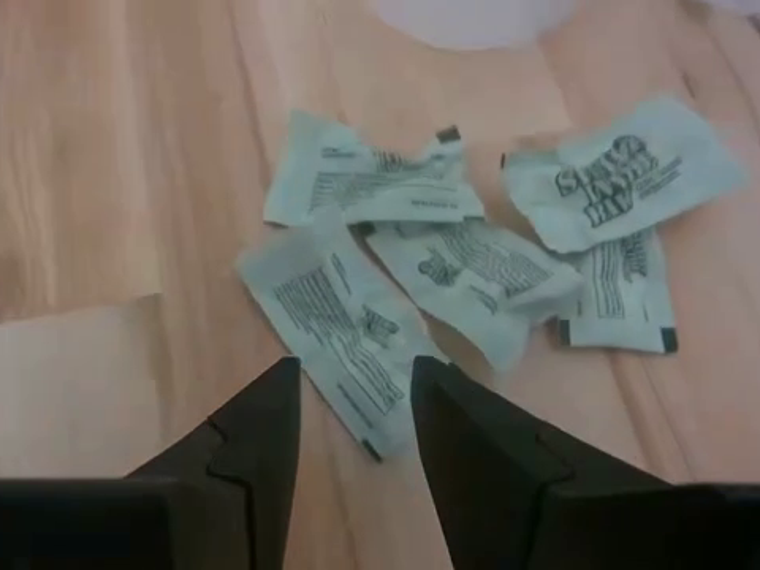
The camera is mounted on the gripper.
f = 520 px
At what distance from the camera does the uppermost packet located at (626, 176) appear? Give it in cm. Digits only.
15.1
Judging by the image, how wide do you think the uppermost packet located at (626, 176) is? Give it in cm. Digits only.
3.2
